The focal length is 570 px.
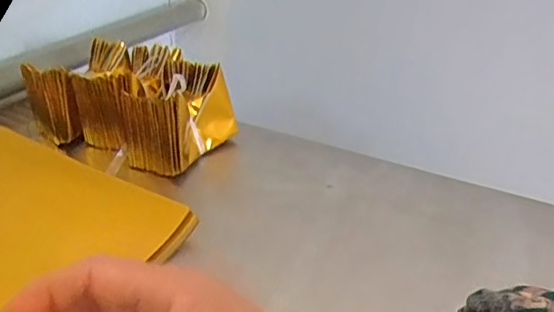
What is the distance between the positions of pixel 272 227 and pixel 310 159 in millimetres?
112

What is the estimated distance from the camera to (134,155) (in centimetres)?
52.1

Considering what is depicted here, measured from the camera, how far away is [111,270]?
0.250 metres

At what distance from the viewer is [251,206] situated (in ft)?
1.602

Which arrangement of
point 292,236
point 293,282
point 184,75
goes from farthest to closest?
point 184,75 → point 292,236 → point 293,282

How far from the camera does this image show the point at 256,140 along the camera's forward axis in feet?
1.928

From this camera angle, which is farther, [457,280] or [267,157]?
[267,157]

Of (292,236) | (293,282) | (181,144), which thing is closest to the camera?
(293,282)

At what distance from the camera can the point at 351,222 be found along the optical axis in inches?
18.42

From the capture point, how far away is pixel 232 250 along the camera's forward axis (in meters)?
0.438

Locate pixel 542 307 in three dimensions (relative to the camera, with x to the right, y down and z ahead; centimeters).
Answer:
(13.2, 7.5, 28.4)

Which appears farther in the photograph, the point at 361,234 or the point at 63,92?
the point at 63,92

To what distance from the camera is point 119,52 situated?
0.596 meters

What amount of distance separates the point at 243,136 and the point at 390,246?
0.698 ft

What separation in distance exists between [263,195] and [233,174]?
0.045 meters

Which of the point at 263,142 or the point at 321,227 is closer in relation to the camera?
the point at 321,227

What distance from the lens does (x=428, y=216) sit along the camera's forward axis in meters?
0.473

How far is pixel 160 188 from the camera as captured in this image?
519mm

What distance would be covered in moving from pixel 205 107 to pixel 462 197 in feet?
0.815

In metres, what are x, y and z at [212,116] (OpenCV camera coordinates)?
(-0.062, -0.038, 0.551)

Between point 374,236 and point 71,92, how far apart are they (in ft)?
1.008

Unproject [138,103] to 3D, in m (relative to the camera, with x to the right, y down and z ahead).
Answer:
(-0.119, -0.045, 0.490)
